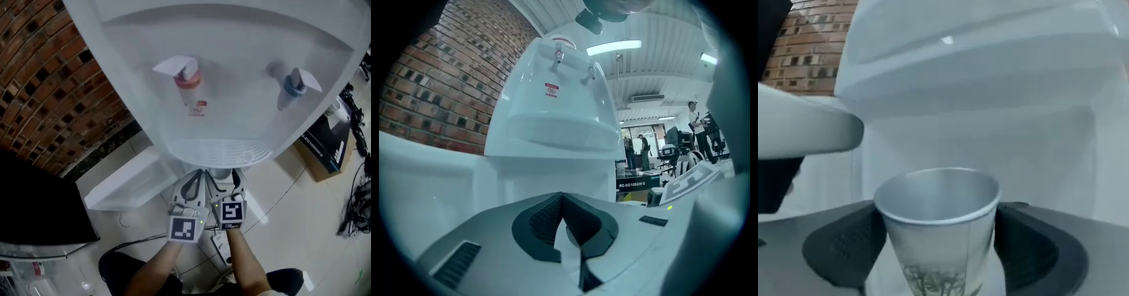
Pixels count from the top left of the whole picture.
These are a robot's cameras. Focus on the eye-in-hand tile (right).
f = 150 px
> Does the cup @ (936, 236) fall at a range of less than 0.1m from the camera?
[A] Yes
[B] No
A
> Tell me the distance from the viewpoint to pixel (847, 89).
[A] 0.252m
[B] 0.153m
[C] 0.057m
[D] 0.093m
B
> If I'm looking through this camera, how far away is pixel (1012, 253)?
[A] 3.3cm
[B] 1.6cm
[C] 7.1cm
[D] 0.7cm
C
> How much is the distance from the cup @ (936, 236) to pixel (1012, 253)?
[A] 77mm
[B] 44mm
B
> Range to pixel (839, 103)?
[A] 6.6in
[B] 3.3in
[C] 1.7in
A
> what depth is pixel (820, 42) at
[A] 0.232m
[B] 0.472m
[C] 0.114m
B
